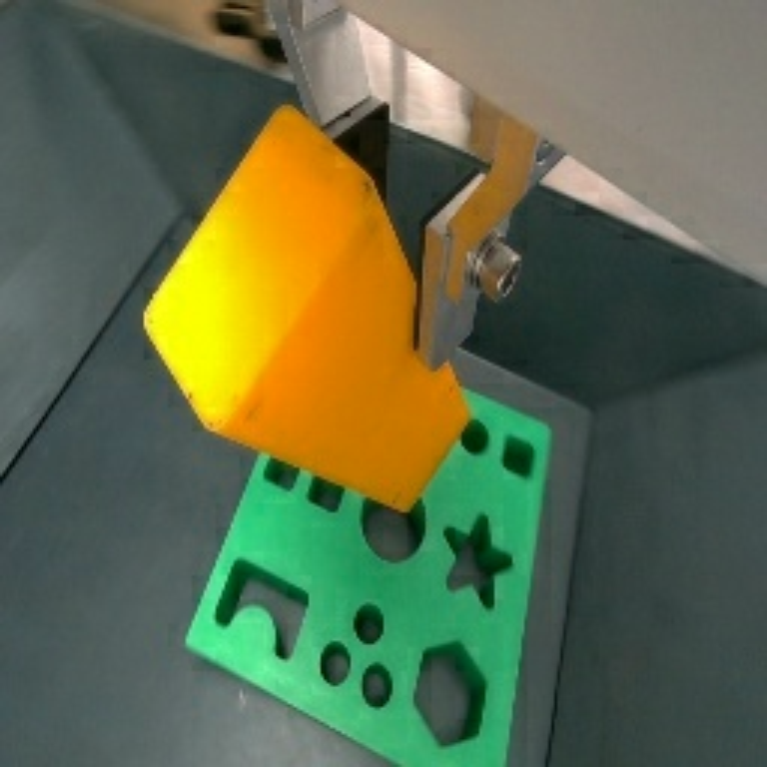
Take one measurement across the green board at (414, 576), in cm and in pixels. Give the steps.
Real size: about 23.6 cm
Edge pixels: (223, 550), (529, 592)
Size in pixels = sqrt((529 - 223)^2 + (592 - 550)^2) = 309 px
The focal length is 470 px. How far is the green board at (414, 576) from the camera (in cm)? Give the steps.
Depth = focal length * real size / size in pixels = 470 * 23.6 / 309 = 35.9 cm
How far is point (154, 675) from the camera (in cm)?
36.6
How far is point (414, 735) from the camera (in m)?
0.317
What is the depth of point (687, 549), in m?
0.352
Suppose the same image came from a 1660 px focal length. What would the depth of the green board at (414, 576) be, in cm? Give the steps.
Depth = focal length * real size / size in pixels = 1660 * 23.6 / 309 = 126.8 cm
